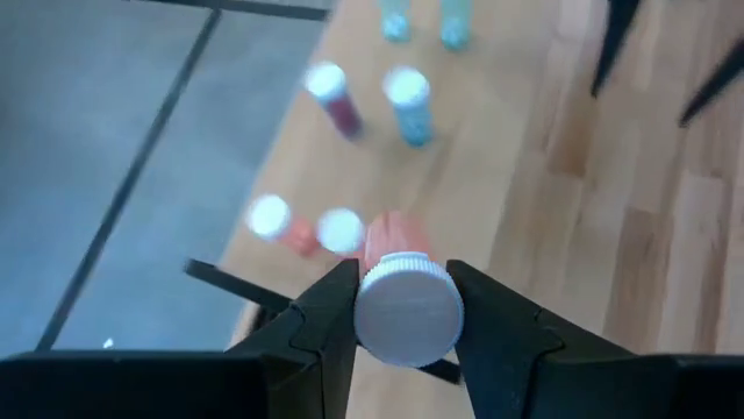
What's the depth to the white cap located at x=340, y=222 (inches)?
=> ~8.6in
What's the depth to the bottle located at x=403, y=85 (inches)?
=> ~9.3in
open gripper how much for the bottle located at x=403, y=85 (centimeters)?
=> ~2.3cm
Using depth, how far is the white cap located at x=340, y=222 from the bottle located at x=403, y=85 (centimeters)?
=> ~9.6cm
